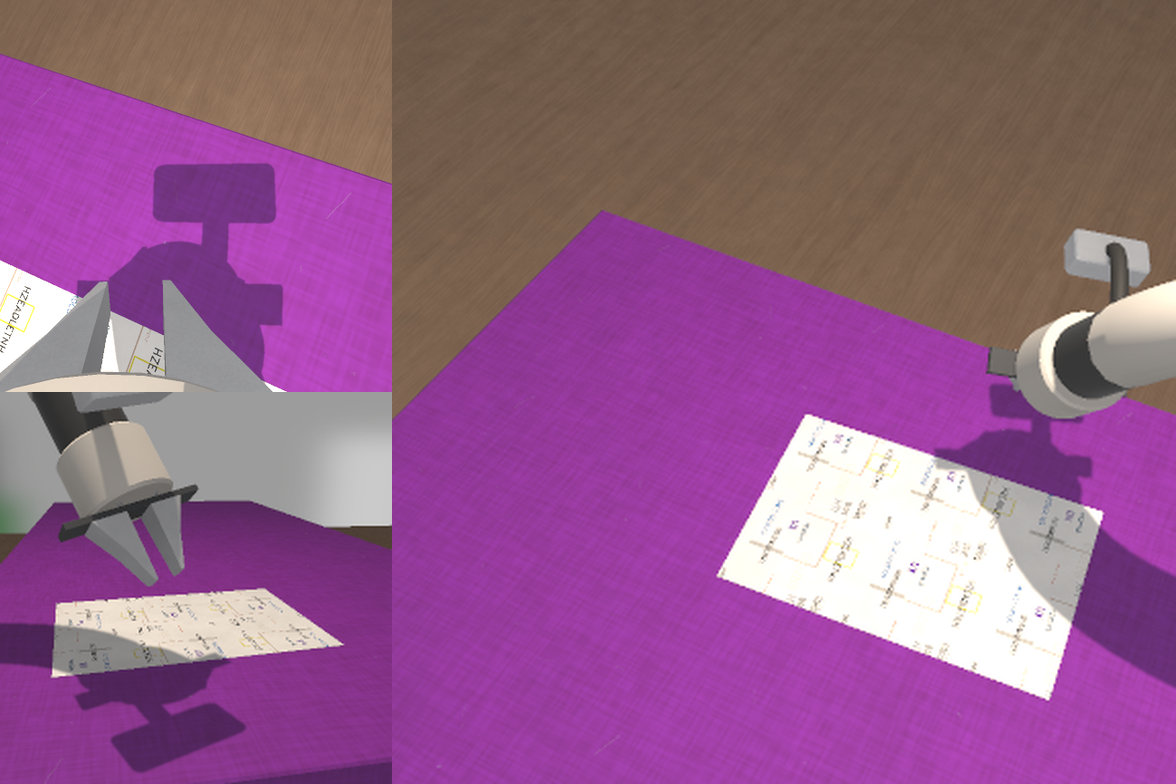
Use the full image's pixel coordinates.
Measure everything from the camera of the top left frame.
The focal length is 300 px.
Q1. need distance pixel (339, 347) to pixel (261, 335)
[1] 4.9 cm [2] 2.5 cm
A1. [1] 4.9 cm

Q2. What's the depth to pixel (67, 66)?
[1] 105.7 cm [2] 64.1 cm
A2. [1] 105.7 cm

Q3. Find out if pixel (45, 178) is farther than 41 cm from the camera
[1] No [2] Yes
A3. [1] No

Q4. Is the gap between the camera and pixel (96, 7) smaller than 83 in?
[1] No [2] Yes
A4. [2] Yes

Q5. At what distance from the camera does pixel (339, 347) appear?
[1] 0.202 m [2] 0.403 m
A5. [1] 0.202 m

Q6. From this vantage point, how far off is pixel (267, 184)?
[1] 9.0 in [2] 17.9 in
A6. [1] 9.0 in

